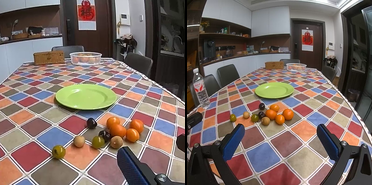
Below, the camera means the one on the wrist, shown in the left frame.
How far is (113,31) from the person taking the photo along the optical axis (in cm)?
249.4

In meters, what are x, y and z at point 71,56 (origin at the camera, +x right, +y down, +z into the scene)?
(-0.157, -0.290, 1.115)

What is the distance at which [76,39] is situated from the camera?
8.398 ft

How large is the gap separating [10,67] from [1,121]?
6.553ft

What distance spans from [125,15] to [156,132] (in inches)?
101.48

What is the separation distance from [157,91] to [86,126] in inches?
17.73

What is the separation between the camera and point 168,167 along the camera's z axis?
0.25 metres

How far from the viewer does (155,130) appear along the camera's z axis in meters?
0.37

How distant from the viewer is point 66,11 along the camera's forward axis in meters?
2.32

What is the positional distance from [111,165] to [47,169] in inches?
5.01

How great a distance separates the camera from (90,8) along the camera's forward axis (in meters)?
2.39

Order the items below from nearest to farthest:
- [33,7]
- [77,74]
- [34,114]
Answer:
[34,114] < [77,74] < [33,7]

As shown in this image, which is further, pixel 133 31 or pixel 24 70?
pixel 133 31

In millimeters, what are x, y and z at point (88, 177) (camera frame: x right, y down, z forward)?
(0, 153, 229)

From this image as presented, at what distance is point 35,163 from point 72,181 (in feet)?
0.28

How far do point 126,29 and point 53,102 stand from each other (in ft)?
8.10

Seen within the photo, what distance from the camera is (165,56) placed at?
2162 millimetres

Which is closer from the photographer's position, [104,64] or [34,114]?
[34,114]

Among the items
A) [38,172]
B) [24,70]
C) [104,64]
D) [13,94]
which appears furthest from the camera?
[104,64]

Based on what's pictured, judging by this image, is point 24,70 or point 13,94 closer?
point 13,94

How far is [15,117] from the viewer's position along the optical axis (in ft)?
1.30

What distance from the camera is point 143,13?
1950 millimetres

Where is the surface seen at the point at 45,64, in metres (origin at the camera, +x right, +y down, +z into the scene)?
(-0.379, -0.241, 1.135)
